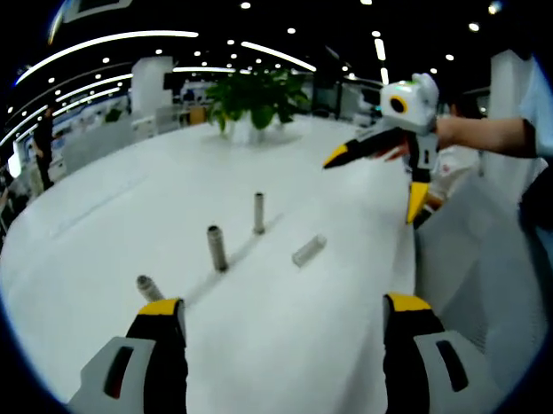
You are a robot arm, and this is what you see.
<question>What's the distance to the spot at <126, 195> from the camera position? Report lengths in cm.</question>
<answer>The camera is 32.2cm from the spot at <126, 195>.</answer>
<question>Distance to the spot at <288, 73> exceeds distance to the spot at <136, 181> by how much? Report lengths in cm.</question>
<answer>by 16.1cm</answer>
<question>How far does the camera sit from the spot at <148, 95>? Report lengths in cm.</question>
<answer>Looks like 307.6cm.</answer>
